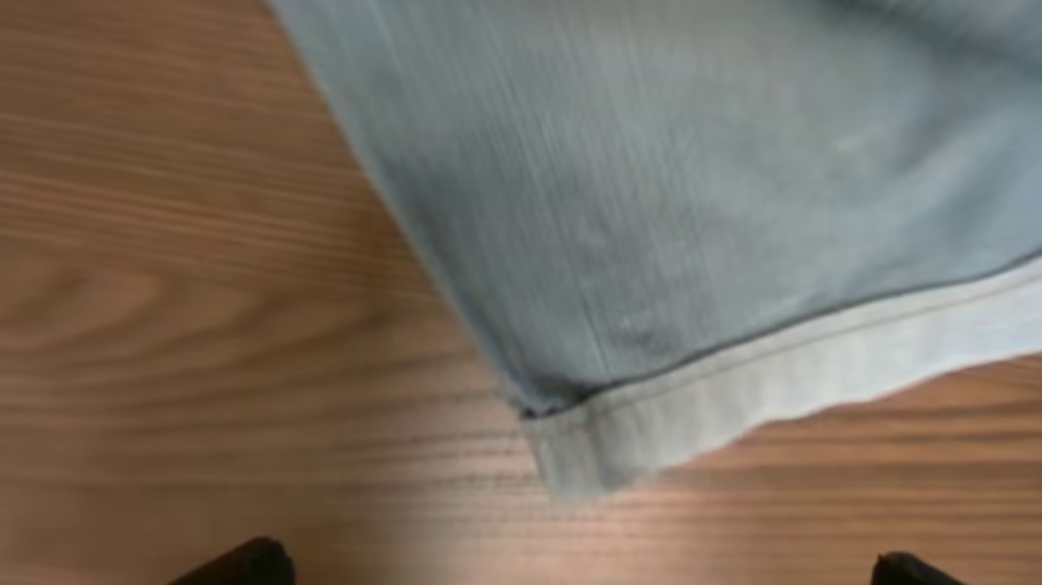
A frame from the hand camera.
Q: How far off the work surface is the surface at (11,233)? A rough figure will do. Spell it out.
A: Zero centimetres
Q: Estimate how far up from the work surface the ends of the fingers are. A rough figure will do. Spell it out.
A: Eleven centimetres
